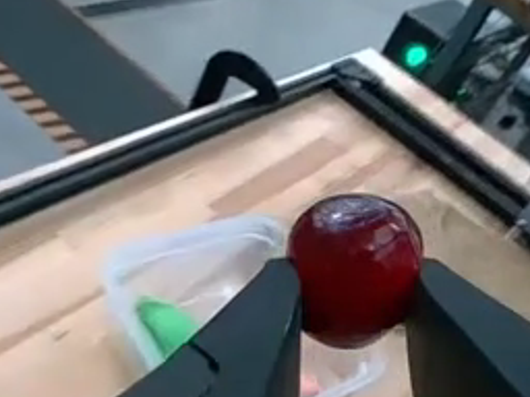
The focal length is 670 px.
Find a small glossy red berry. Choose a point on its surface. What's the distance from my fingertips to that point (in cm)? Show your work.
Where the fingertips would meet: pixel (364, 294), depth ≈ 11.0 cm
Small glossy red berry: pixel (357, 263), depth ≈ 9.5 cm
Forward = object depth − fingertip depth = 9.5 − 11.0 = -1.5 cm
Right of the fingertips ≈ -0.2 cm
Down from the fingertips ≈ -0.7 cm
Straight-line distance = √(forward² + right² + down²) = √((-1.5)² + (-0.2)² + (-0.7)²) = 1.7 cm
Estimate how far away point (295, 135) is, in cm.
80.0
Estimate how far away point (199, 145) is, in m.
0.713
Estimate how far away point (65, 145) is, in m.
1.903
